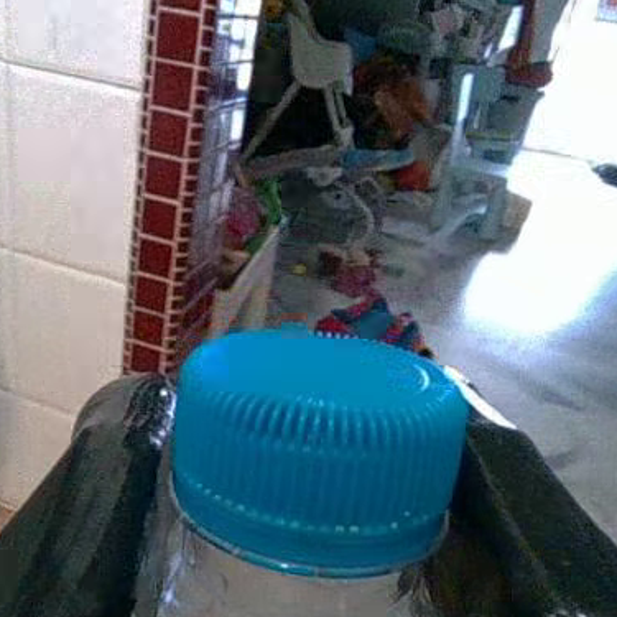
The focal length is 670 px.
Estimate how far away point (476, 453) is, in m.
0.071
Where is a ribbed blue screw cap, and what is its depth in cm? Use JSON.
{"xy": [318, 446], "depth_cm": 6.0}
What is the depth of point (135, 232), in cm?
77.0
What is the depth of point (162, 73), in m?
0.675
